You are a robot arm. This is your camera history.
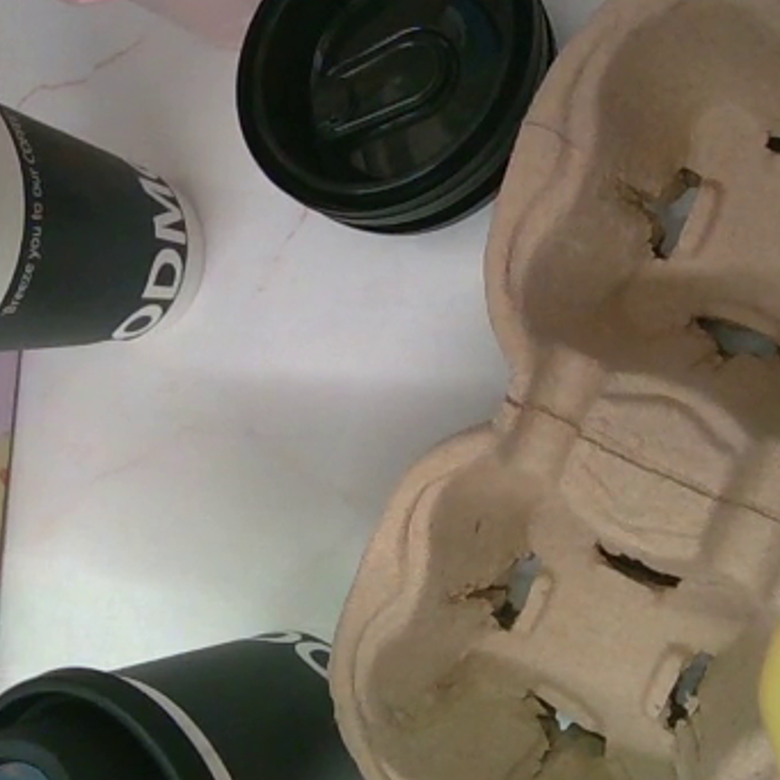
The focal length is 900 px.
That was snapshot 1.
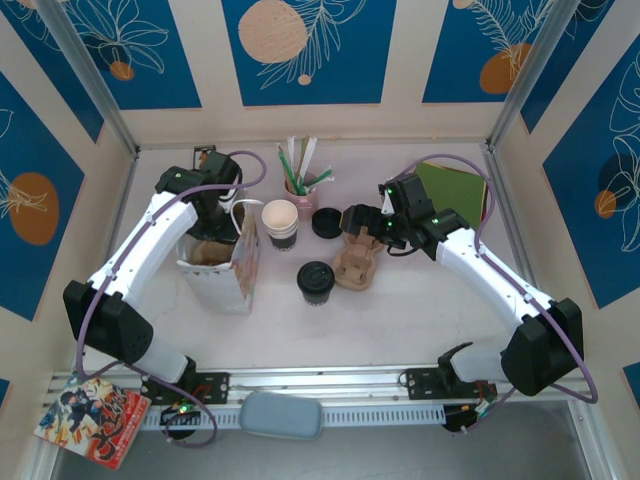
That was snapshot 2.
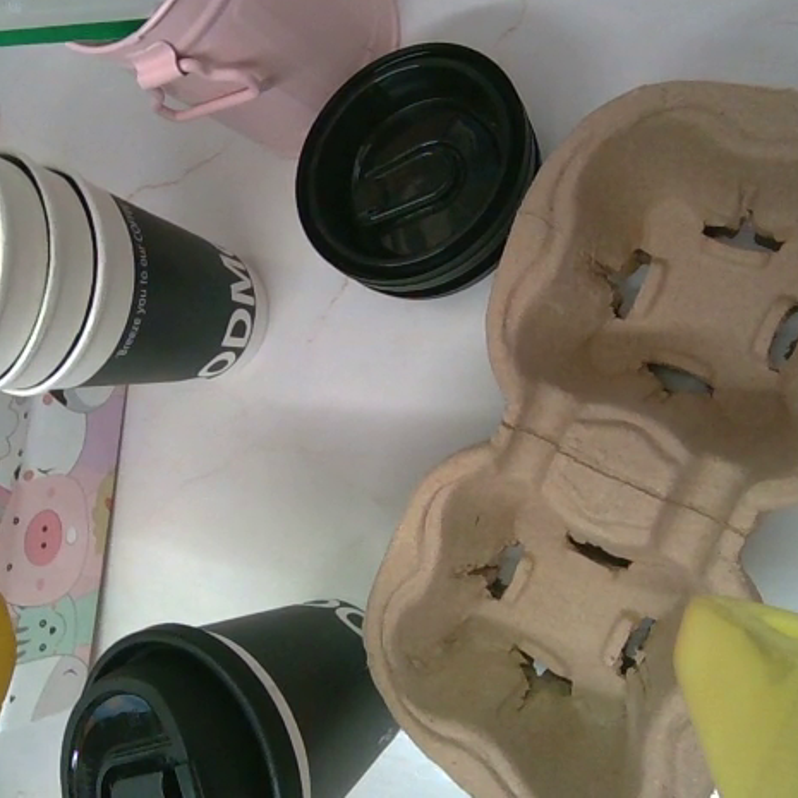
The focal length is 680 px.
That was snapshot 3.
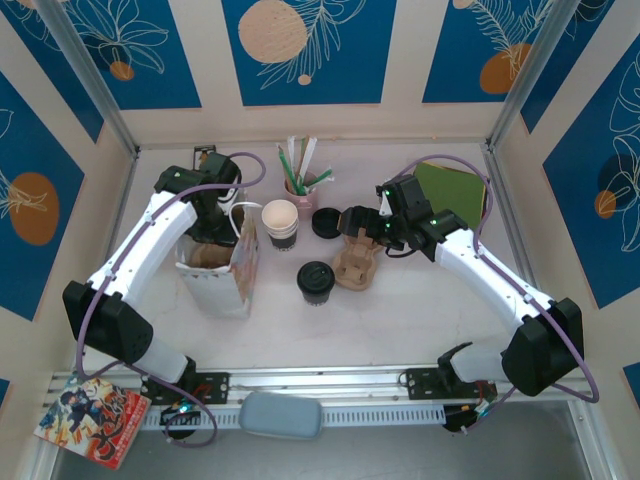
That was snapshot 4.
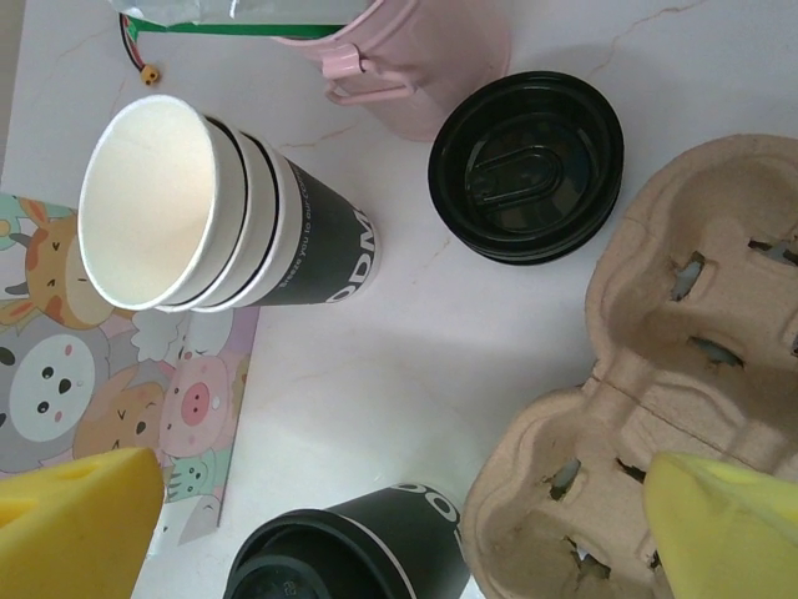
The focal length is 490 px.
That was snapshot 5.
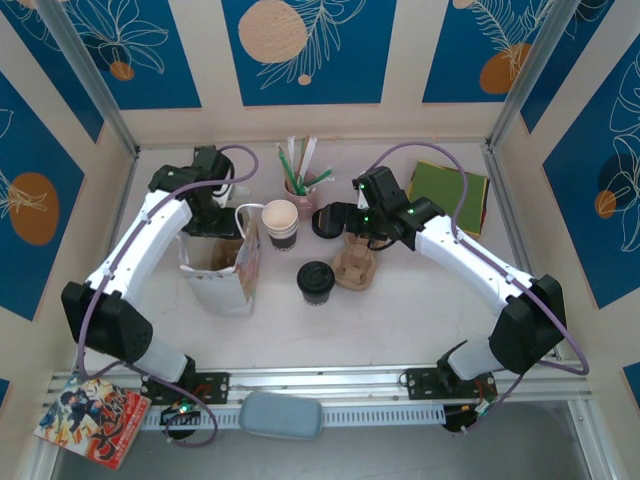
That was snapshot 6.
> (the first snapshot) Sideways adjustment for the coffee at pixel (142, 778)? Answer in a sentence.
The sideways correction needed to align the end effector with the coffee at pixel (142, 778) is 3.8 centimetres left.
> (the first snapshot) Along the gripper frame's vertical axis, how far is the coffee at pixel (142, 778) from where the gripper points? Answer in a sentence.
To bring the jaws onto the coffee at pixel (142, 778) vertically in the wrist view, the gripper should travel 10.0 centimetres down.
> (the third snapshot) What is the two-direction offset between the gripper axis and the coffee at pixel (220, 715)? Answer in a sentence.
Getting the TCP in line with the coffee at pixel (220, 715) takes 3.4 centimetres left and 9.4 centimetres down.
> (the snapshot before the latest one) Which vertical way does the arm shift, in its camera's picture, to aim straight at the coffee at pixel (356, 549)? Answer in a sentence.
Pointing the TCP at the coffee at pixel (356, 549) means moving it in the image down.
